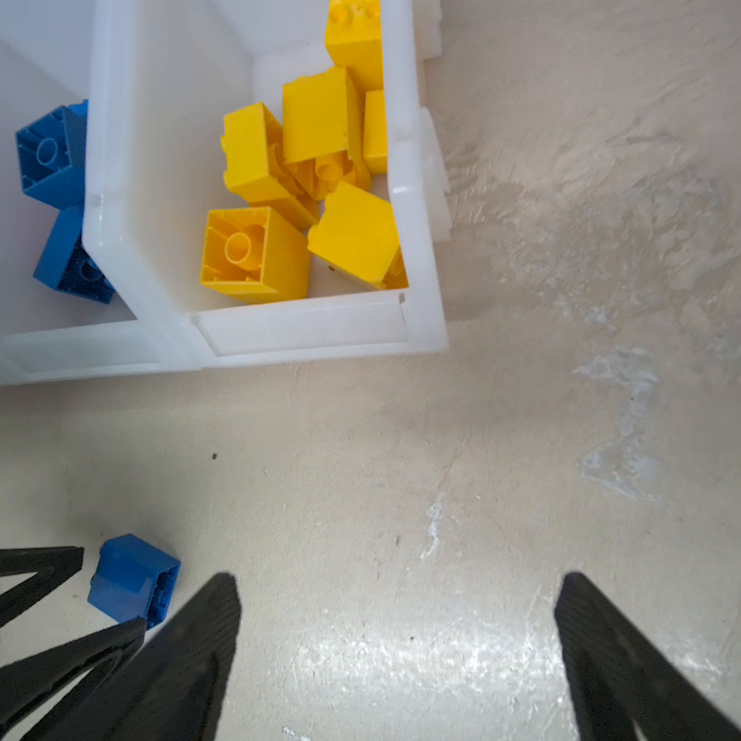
sideways move to the blue brick @ <135, 575> - Left: 132 mm.
sideways and up-down gripper shift to the square yellow brick @ <254, 248> - Left: 60 mm, then up: 48 mm.
forward reach from fingertips to the square yellow brick @ <254, 248> - 122 mm.
